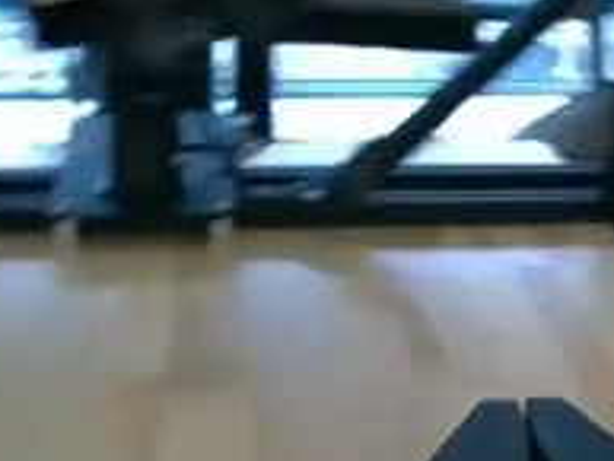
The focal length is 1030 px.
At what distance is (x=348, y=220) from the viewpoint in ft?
2.525

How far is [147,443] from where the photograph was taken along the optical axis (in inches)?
20.95

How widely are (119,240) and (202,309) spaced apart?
0.118 meters

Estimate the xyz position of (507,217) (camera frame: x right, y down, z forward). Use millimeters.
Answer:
(155, -10, 779)

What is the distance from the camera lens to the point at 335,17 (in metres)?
0.550

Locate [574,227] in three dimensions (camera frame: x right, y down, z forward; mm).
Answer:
(206, -2, 774)

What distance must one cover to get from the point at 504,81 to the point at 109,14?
36.5cm

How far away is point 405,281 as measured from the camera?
0.695 m

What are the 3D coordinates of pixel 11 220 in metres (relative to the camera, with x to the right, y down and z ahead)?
(-0.205, -0.006, 0.750)

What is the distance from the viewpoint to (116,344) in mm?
619

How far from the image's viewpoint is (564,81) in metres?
0.791

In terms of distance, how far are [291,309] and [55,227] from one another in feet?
0.635

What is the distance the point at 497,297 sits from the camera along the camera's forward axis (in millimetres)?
677

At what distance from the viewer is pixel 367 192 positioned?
2.509ft

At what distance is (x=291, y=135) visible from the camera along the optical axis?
0.823m

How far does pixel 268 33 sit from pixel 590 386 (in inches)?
10.61

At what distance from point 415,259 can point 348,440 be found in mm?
217

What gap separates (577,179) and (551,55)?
0.099 meters
